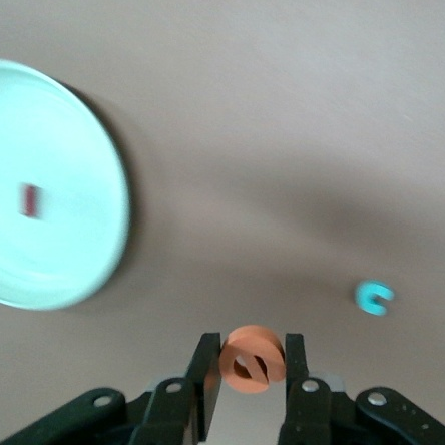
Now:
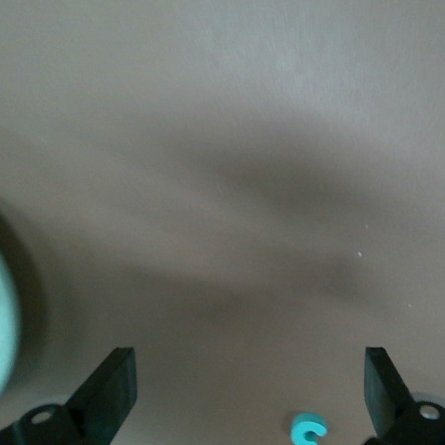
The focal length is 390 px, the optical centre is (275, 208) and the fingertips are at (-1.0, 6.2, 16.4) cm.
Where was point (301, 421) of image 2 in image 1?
[366, 284]
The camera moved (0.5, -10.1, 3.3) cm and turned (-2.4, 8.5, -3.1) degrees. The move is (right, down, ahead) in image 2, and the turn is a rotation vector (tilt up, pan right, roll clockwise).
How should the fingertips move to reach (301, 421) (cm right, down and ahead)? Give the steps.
In image 1: (366, 284)
Lens distortion: small
With the camera's turn undone = (366, 284) rotated by (2.4, -8.5, 3.1) degrees = (303, 269)
Shift in y = 269 - 421 = -152 px
Pixels from centre = 269 - 208 = 61 px
Depth = (focal length · move down - pixels from centre · move ahead) / shift = (390 · (-10.1) - 61 · 3.3) / (-152) = (-3939 - 201.3) / (-152) = -4140.3 / (-152) = 27.2 cm
Right of the camera = (x - centre x) · depth / focal length = (301 - 275) · 27.2 / 390 = 1.8 cm
Down from the camera = (y - centre y) · depth / focal length = (421 - 208) · 27.2 / 390 = 14.9 cm
Offset = (right, down, depth) - fingertips = (1.8, 14.9, 27.2) - (-1.0, 6.2, 16.4) = (2.8, 8.7, 10.8) cm
If I closed now, would that point be between the fingertips? no
